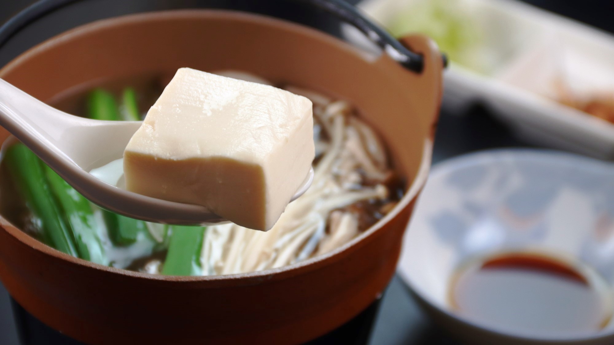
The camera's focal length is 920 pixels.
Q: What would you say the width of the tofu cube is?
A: approx. 47 millimeters
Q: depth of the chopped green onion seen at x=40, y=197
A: approx. 281 millimeters
